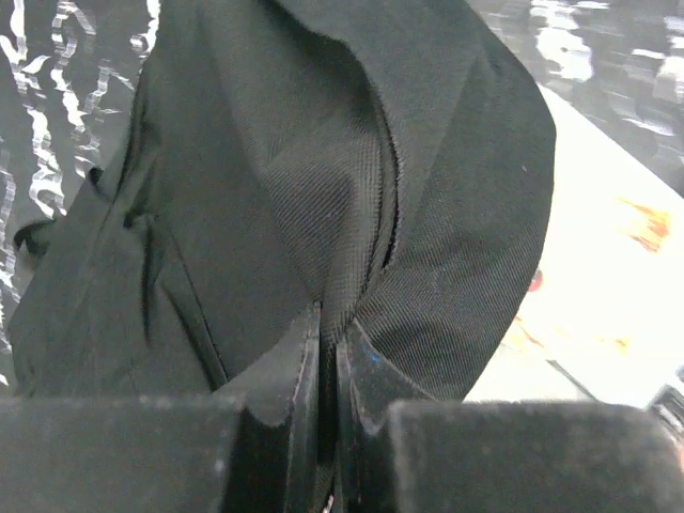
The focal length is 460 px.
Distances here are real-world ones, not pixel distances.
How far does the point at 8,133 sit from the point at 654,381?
1.858 feet

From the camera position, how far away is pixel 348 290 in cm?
13.8

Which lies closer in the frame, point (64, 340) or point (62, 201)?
point (64, 340)

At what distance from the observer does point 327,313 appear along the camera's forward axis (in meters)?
0.131

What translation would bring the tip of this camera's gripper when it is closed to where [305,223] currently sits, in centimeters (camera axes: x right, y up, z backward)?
(-0.8, 3.0, -1.1)

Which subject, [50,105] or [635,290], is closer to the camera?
[635,290]

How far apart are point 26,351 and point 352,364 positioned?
15.20 inches

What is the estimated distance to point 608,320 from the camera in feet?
1.104

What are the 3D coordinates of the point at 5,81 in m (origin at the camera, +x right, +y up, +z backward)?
(-0.296, 0.154, -0.399)

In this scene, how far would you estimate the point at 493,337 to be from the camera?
0.175 m

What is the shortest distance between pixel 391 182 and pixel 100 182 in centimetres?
31.6

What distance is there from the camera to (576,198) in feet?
1.116

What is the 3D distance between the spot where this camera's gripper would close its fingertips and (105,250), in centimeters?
25.5

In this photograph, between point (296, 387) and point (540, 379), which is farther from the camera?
point (540, 379)

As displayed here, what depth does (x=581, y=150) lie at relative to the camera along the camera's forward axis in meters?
0.343

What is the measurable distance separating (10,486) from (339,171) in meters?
0.134

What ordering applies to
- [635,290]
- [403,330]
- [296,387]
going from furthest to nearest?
[635,290], [403,330], [296,387]

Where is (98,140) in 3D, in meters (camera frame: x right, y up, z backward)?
(-0.209, 0.100, -0.393)

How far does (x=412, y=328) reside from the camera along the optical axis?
15.8cm

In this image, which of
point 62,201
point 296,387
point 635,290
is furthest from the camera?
point 62,201

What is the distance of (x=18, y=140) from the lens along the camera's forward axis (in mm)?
398

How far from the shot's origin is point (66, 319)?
345 mm

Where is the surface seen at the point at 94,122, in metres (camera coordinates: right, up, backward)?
(-0.213, 0.116, -0.393)

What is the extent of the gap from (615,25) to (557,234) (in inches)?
6.87

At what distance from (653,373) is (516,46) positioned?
270mm

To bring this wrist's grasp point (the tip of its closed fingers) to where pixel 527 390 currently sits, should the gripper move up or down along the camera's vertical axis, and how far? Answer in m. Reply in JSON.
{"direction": "down", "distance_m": 0.079}

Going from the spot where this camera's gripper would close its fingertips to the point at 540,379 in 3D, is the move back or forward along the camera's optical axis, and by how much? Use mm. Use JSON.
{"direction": "forward", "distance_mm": 190}
